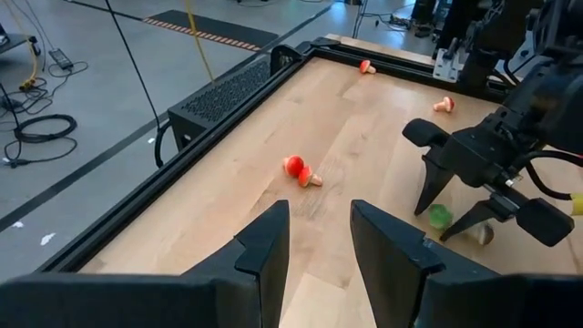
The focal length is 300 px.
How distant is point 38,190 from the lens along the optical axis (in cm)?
150.3

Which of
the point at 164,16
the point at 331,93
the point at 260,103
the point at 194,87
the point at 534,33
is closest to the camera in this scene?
the point at 534,33

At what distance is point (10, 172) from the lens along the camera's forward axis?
62.20 inches

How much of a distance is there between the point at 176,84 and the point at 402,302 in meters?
2.61

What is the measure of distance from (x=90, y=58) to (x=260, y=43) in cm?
156.2

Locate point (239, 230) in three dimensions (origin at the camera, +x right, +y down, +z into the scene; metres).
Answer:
(-0.065, 0.075, 0.351)

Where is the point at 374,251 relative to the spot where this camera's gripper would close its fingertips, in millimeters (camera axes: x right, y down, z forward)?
(13, 5, -25)

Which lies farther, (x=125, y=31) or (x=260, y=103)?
(x=125, y=31)

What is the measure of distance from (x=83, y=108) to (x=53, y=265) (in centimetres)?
222.7

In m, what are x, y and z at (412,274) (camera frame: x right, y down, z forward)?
(0.026, 0.023, 0.064)

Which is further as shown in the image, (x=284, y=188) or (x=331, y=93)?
(x=331, y=93)

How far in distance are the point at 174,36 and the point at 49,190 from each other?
2180mm

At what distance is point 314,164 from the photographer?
0.44m

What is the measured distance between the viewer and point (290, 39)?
3116 mm

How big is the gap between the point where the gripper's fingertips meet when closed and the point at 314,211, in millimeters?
271

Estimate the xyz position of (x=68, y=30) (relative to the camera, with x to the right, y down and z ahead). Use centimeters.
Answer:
(-236.3, -143.2, 306.3)

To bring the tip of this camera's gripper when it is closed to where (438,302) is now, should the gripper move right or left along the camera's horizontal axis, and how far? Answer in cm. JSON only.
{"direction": "right", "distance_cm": 1.7}

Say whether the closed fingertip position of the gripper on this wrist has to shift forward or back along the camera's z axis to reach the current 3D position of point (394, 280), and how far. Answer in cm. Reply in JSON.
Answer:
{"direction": "back", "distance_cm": 3.7}

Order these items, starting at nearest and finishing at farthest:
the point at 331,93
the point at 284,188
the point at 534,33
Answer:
the point at 534,33 → the point at 284,188 → the point at 331,93

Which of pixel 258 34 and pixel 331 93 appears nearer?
pixel 331 93

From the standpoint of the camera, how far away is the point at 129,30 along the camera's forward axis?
316.8cm

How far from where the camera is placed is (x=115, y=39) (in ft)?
9.74

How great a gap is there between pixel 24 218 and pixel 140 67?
5.317 feet

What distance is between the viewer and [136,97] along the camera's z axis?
7.239 ft

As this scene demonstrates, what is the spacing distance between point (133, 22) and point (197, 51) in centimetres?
113.8

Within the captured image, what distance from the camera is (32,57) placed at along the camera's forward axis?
8.338ft

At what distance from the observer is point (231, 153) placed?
45.0 cm
